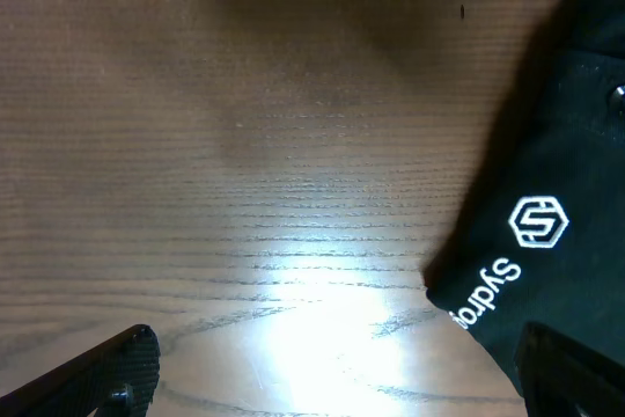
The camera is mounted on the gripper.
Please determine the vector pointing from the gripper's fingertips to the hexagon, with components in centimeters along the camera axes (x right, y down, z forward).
[8.8, -2.8, 6.1]

